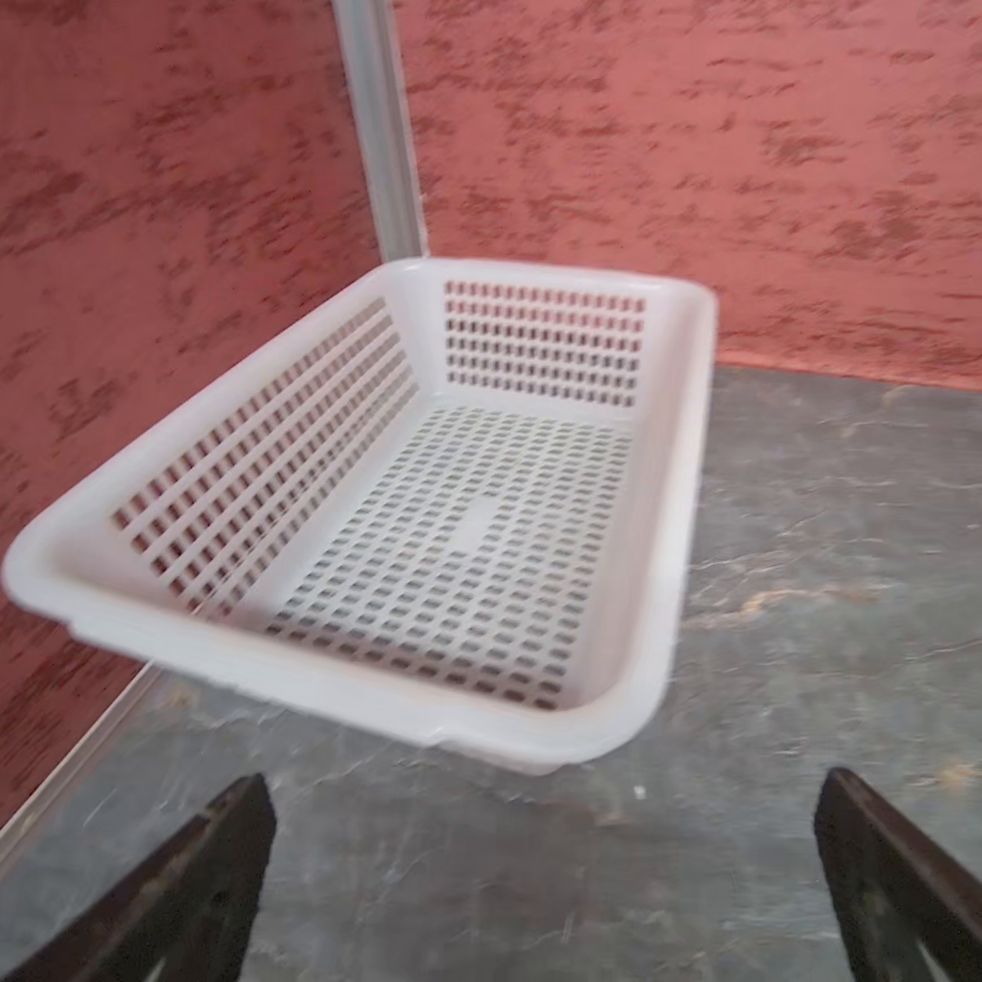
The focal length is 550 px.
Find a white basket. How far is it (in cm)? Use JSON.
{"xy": [414, 502], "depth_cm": 38.3}
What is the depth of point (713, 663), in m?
0.292
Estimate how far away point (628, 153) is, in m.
0.476
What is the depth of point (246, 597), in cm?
31.3
